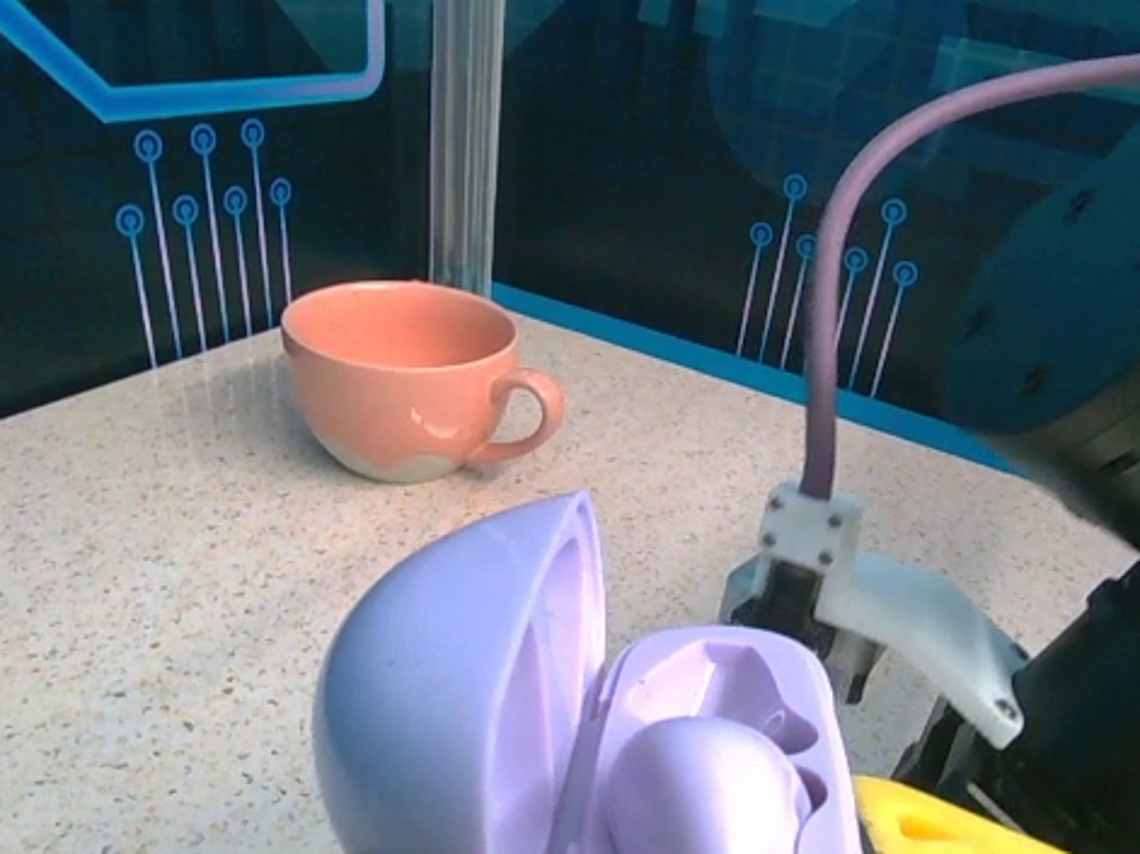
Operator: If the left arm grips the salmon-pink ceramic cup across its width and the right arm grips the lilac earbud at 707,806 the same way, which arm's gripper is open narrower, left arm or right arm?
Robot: right arm
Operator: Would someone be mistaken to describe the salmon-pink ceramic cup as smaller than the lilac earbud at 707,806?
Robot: yes
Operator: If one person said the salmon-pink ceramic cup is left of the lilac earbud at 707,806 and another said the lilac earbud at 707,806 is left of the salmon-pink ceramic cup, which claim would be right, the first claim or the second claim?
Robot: the first claim
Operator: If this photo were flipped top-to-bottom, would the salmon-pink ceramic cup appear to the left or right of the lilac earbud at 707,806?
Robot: left
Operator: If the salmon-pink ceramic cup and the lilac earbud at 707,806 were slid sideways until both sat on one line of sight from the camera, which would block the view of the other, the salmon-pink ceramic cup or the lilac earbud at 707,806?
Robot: the lilac earbud
